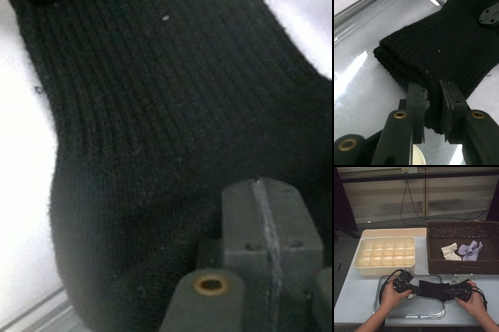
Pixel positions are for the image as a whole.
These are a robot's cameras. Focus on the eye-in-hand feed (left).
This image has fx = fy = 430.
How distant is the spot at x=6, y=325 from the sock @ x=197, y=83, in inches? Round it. 3 in
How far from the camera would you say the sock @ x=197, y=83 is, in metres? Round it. 0.12 m
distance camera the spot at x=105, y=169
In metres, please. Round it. 0.10 m
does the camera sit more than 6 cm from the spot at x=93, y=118 yes
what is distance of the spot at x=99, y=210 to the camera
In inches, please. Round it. 4 in
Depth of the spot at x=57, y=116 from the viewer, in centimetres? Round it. 12 cm
